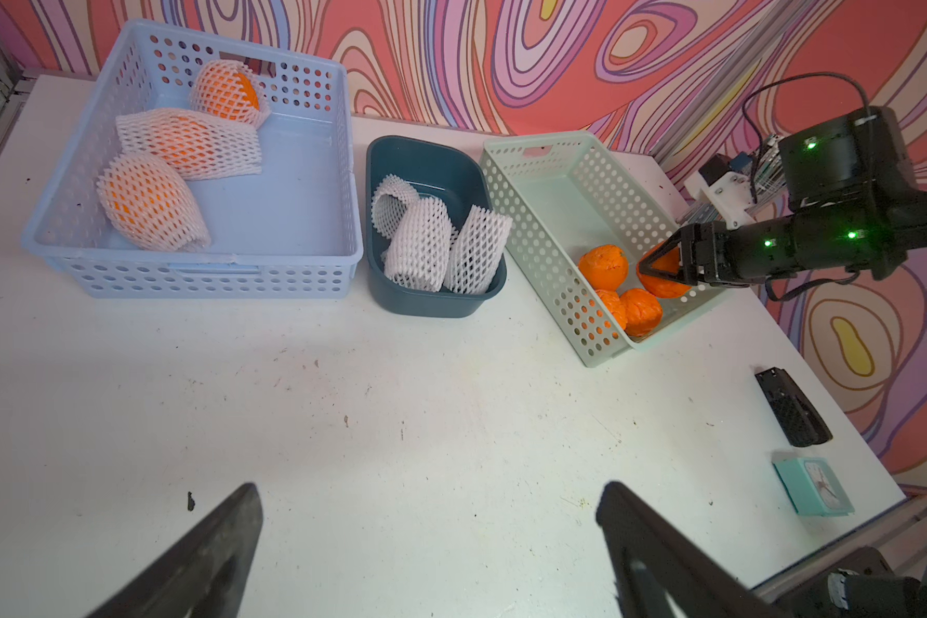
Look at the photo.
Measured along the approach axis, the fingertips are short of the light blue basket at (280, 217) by thirty-seven centimetres.
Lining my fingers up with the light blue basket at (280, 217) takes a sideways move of nineteen centimetres to the left.
